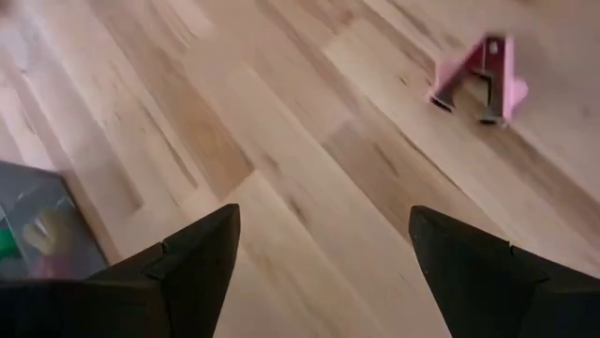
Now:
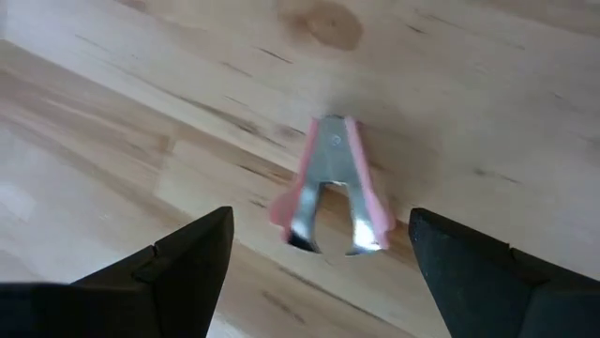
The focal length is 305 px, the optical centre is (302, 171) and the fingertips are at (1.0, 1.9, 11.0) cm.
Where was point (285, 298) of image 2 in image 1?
[391, 154]
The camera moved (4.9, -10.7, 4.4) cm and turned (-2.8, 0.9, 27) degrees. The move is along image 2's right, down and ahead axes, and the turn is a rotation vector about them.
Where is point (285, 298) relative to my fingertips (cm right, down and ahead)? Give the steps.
Match in image 1: (391, 154)
Lens distortion: small
Corrected for the turn = (391, 154) rotated by (2.8, -0.9, -27) degrees = (366, 102)
Disparity in y = 102 - 298 = -196 px
Pixels from centre = 102 - 171 = -69 px
Depth = (focal length * move down - pixels from centre * move ahead) / disparity = (305 * (-10.7) - (-69) * 4.4) / (-196) = (-3263.5 - (-303.6)) / (-196) = -2959.9 / (-196) = 15.1 cm
Right of the camera = (x - centre x) * depth / focal length = (285 - 302) * 15.1 / 305 = -0.8 cm
Down from the camera = (y - centre y) * depth / focal length = (298 - 171) * 15.1 / 305 = 6.3 cm
From the fingertips = (right, down, depth) - fingertips = (-0.8, 6.3, 15.1) - (1.0, 1.9, 11.0) = (-1.8, 4.4, 4.1) cm
Is that point where the fingertips would close? no
